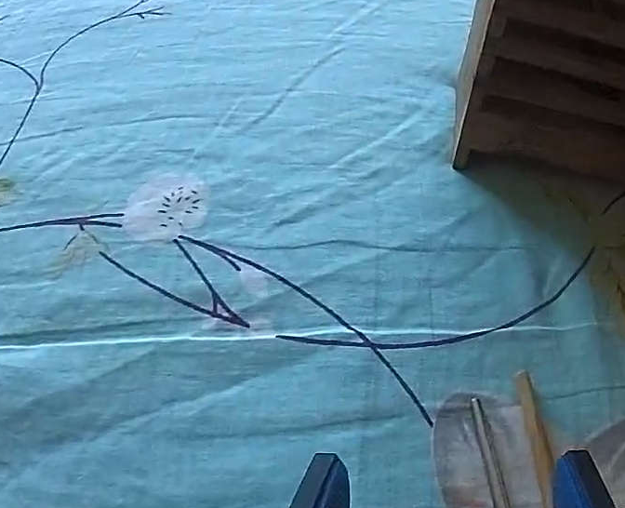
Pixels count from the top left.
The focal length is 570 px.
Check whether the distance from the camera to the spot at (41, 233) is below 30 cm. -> yes
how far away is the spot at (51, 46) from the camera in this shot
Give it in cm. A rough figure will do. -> Roughly 28 cm.
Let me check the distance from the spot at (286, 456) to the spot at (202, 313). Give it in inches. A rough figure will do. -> About 2 in.
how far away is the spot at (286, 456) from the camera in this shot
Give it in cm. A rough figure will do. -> The camera is 15 cm from the spot at (286, 456).
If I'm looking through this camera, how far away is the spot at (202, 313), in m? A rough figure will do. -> It's roughly 0.18 m from the lens.
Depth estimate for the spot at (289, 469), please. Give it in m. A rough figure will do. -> About 0.15 m from the camera.
